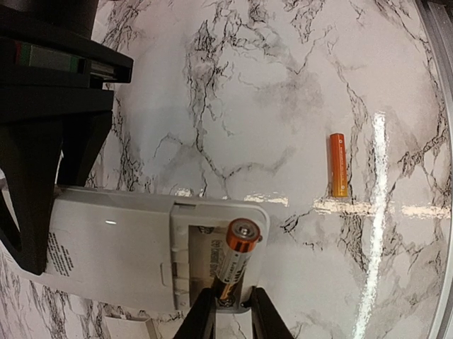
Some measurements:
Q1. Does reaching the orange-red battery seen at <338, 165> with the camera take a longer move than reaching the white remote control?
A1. yes

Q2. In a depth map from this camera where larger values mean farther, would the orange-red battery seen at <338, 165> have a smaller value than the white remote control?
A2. no

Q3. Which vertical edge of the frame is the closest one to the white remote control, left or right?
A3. left

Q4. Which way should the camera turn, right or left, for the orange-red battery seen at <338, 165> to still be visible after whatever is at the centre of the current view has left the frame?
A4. right

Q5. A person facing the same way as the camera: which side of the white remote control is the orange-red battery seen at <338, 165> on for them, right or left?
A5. right

